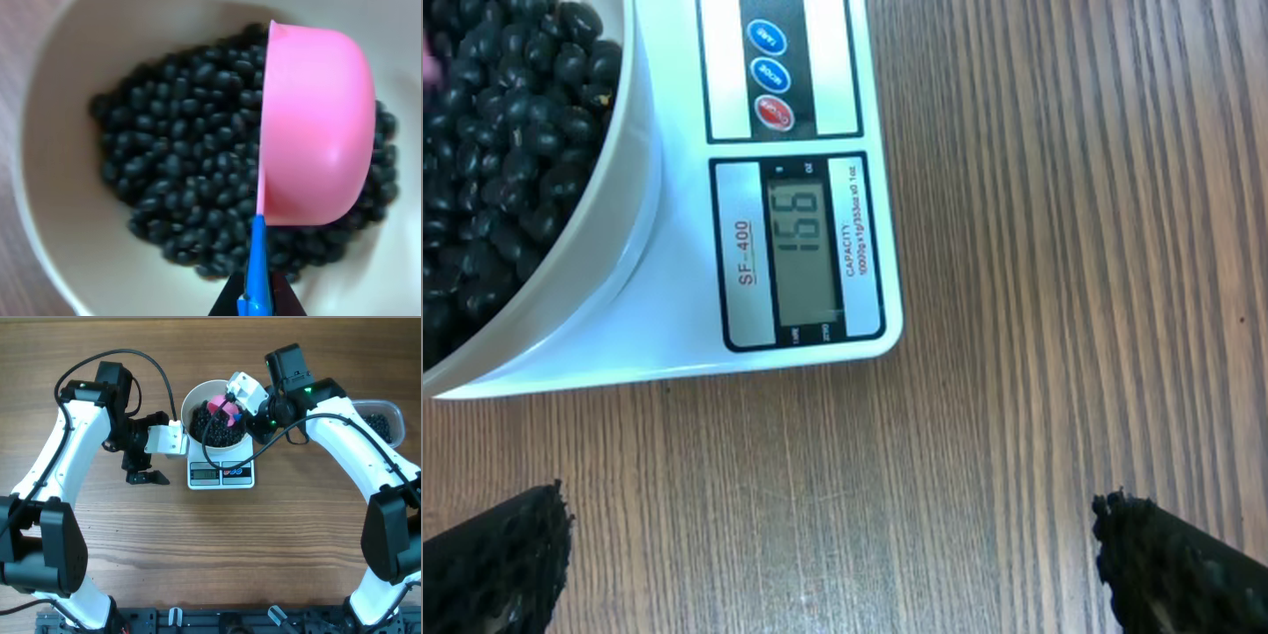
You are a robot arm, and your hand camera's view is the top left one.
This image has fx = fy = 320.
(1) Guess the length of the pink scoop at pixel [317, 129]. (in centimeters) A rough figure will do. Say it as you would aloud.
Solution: seven centimetres
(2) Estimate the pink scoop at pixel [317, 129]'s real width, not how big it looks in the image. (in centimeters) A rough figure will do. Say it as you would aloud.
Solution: four centimetres
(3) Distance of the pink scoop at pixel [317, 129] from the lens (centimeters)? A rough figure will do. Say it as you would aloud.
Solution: ten centimetres
